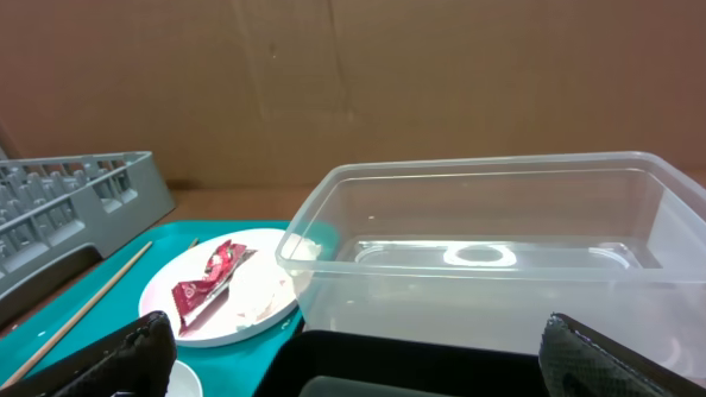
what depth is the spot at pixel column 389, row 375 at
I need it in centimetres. Close to 28.7 centimetres.
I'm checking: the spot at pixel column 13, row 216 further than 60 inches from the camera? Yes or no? no
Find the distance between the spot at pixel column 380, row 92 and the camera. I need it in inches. Somewhere near 22.4 inches.
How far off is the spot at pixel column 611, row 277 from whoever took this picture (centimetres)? About 22.3 centimetres from the camera.
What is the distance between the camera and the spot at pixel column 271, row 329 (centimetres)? About 36.1 centimetres.
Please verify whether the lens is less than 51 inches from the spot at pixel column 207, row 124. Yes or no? yes
